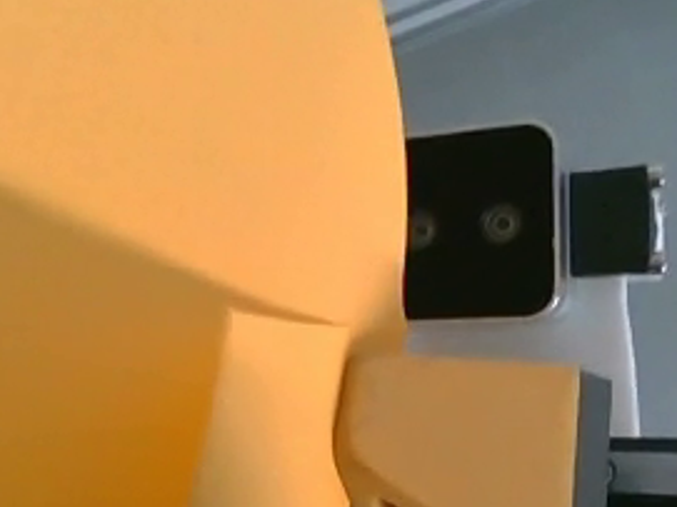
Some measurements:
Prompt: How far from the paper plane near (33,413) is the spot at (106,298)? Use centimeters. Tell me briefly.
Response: About 1.2 centimeters apart.

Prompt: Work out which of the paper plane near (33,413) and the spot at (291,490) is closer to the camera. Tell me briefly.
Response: The paper plane near (33,413), it seems.

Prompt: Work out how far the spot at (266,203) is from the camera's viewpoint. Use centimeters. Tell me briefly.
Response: That's 10.6 centimeters.

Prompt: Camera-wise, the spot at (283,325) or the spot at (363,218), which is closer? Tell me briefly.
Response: It's the spot at (283,325).

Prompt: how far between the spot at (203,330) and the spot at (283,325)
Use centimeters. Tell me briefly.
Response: My estimate is 1.8 centimeters.

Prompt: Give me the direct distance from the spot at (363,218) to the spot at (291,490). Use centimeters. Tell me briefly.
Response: It's about 4.0 centimeters.

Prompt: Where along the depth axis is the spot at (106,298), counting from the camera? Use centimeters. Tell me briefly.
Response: The camera is 8.1 centimeters from the spot at (106,298).

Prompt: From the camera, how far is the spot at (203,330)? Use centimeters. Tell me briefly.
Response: Its depth is about 9.0 centimeters.

